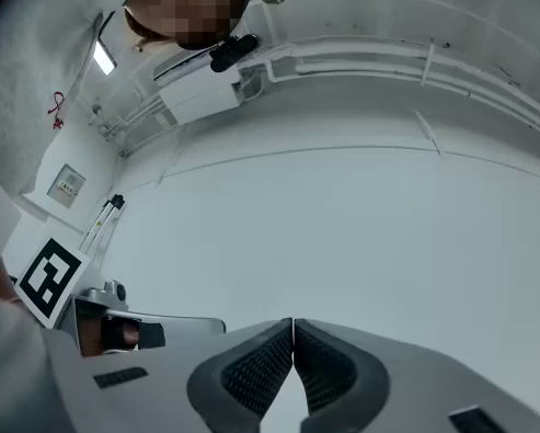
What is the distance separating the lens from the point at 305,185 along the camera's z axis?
995 millimetres

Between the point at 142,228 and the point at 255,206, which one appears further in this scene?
the point at 142,228

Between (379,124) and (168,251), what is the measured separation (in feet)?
6.219

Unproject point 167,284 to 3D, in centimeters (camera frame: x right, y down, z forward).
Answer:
(-69.1, 42.9, 96.5)

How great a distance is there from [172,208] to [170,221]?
129mm

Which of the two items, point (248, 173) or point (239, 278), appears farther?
point (248, 173)

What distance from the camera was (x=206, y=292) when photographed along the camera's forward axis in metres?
0.850

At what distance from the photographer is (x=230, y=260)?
0.900 meters

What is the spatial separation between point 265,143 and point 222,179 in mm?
460

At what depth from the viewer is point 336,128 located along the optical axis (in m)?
1.197

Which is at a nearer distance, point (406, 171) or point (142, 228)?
point (406, 171)

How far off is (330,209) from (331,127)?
2.607 feet

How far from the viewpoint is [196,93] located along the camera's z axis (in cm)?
149.9

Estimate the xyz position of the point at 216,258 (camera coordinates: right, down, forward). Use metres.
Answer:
(-0.317, 0.238, 0.938)

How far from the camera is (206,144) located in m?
1.659

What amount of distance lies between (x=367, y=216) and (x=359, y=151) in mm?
517

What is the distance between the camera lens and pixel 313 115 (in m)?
1.378

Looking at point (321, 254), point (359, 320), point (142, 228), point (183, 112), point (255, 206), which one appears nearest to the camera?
point (359, 320)

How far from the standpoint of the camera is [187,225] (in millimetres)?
1152

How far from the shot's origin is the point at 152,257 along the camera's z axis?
3.701 feet

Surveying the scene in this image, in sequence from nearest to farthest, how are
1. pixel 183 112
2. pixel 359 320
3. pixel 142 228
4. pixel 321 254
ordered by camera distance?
pixel 359 320
pixel 321 254
pixel 142 228
pixel 183 112

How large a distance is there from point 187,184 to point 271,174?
2.533 ft

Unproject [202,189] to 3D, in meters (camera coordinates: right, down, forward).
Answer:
(-0.542, -0.222, 1.298)
